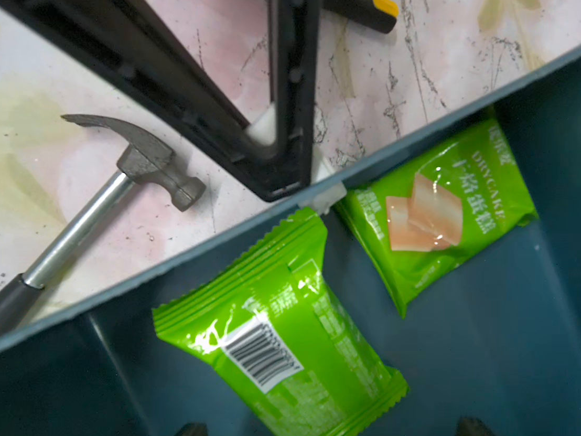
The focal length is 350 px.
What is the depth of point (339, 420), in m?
0.122
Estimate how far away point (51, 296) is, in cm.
17.6
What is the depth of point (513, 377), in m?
0.158
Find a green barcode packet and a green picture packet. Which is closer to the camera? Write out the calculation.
Green barcode packet: at (282, 346), depth ≈ 10.3 cm
Green picture packet: at (435, 215), depth ≈ 13.0 cm
Depths: 10.3 < 13.0
Closer: green barcode packet
